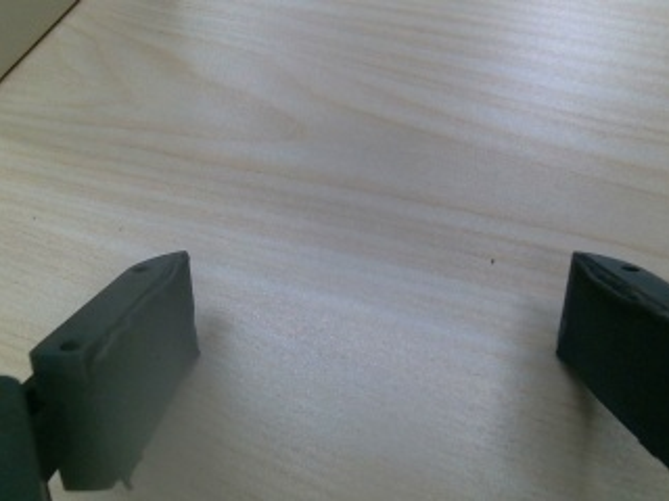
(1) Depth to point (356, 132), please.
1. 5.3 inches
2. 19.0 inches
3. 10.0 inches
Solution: 1.
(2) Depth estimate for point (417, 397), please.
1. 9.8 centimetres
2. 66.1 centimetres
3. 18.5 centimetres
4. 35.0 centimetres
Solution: 1.
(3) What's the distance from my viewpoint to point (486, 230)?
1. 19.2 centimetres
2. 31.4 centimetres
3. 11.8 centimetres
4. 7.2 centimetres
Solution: 3.
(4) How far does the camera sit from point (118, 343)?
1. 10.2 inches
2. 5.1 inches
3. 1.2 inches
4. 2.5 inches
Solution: 4.
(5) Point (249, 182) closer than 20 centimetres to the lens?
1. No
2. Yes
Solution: 2.
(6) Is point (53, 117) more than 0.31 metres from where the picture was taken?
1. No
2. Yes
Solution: 1.
